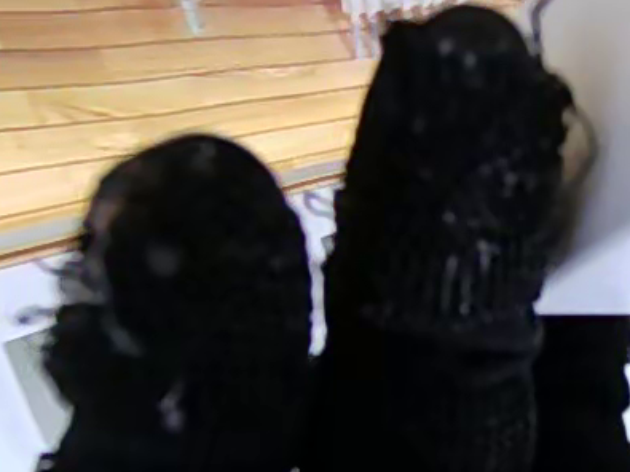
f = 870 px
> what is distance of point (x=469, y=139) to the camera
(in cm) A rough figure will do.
7
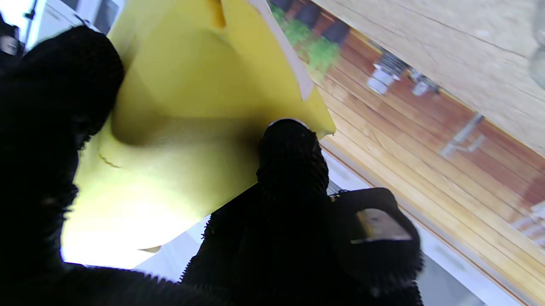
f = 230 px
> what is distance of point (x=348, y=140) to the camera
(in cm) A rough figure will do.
55
